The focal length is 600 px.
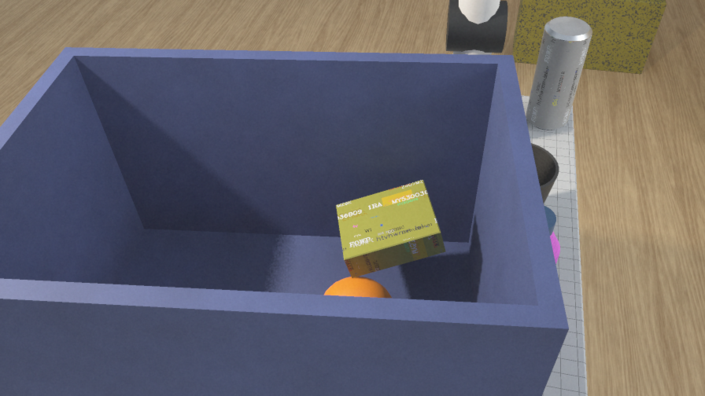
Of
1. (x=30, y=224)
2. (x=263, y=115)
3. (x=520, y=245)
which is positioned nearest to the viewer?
(x=520, y=245)

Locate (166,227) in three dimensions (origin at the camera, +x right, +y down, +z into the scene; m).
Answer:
(-0.204, 0.032, 0.651)

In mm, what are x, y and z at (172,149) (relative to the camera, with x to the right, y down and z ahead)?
(-172, -46, 570)

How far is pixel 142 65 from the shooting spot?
505 mm

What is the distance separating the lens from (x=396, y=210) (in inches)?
20.83

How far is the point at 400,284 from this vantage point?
59.1 centimetres

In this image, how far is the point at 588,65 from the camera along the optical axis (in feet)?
7.623

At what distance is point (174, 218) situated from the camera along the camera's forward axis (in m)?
0.640

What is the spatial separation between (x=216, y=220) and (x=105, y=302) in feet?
1.043

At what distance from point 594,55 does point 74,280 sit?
2.213 m

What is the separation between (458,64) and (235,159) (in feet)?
0.751

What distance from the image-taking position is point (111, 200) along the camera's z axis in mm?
579

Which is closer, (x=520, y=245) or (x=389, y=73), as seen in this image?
(x=520, y=245)

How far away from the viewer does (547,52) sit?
69.4 cm

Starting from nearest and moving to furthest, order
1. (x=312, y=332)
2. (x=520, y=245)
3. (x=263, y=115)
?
(x=312, y=332) → (x=520, y=245) → (x=263, y=115)

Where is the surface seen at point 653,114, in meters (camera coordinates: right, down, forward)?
(1.073, -0.299, 2.122)

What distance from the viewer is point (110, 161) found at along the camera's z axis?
0.574 metres

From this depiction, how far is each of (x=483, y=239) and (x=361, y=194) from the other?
13.3 cm

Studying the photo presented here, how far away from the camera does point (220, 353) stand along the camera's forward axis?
0.346 metres

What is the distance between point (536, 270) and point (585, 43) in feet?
1.451

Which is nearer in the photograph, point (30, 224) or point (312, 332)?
point (312, 332)

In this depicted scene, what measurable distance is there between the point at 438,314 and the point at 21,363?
26.5 centimetres
